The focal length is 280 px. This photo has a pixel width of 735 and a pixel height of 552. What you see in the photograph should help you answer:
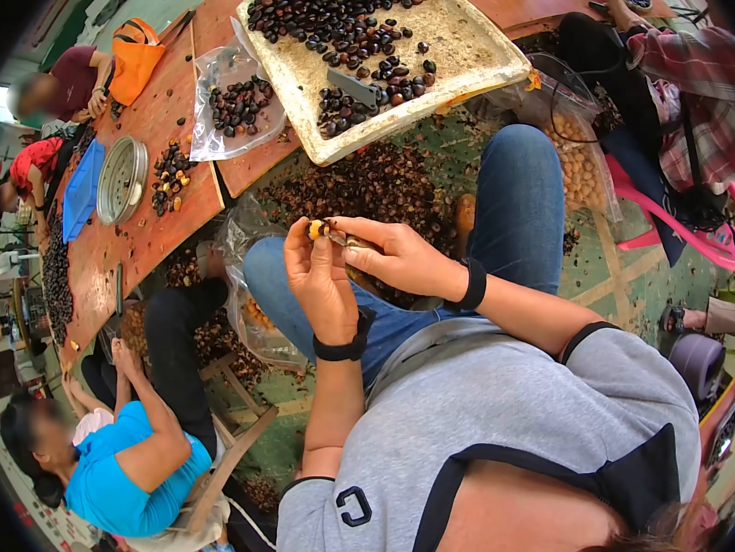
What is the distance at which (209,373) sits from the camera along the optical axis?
82.1 cm

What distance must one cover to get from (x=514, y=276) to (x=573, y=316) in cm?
11.9

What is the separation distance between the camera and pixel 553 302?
0.289 metres

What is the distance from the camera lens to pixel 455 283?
28.0cm

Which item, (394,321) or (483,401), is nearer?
(483,401)

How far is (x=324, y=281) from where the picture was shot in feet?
0.992

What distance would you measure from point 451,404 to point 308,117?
1.566 feet

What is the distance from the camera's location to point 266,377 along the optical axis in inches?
37.16

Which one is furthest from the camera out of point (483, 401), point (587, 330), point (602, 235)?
point (602, 235)

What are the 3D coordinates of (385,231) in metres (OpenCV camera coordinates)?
(0.018, -0.046, 0.285)

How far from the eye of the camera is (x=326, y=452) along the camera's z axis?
0.320m

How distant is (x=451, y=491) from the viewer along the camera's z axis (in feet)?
0.539

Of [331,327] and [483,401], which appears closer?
[483,401]

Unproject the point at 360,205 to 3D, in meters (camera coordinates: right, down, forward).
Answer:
(-0.021, -0.200, 0.793)

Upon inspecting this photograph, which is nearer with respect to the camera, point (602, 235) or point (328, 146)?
point (328, 146)

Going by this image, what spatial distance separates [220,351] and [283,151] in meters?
0.808

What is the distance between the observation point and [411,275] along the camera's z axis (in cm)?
27.1

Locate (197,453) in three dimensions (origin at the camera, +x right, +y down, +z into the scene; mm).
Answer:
(-449, 457, 526)

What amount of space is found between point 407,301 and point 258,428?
0.650 m

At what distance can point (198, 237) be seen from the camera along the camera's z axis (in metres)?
0.965

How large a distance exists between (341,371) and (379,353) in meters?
0.132

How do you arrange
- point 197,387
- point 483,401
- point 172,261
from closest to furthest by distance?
point 483,401, point 197,387, point 172,261

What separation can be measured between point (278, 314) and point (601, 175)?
0.734 meters
